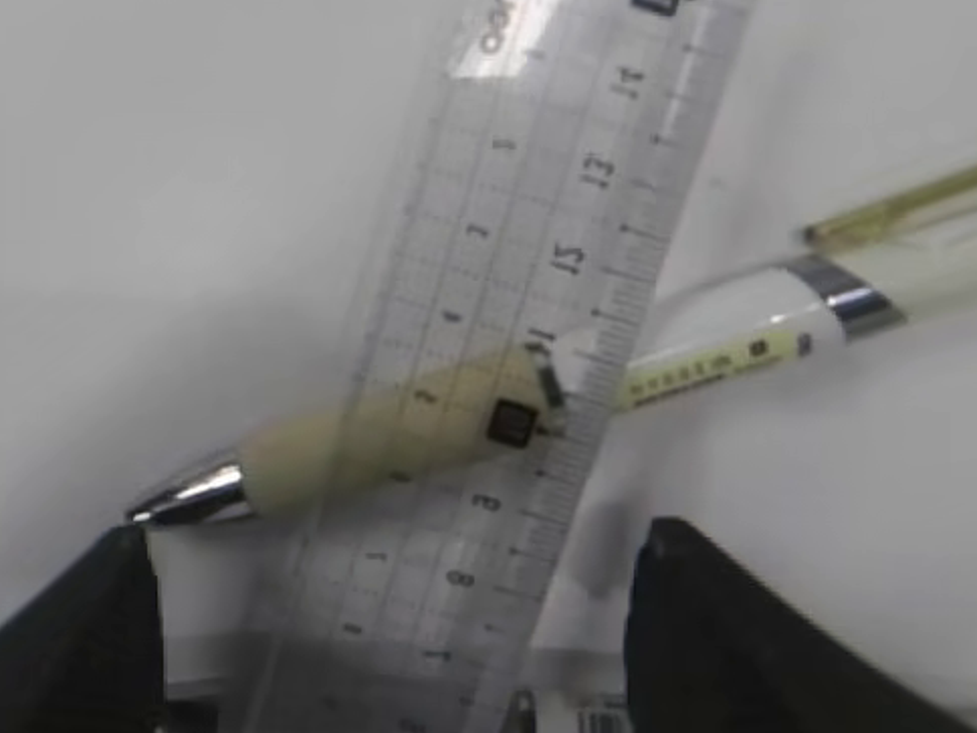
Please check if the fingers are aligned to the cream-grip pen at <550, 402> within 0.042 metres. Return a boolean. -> true
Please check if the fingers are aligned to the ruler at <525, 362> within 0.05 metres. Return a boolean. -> true
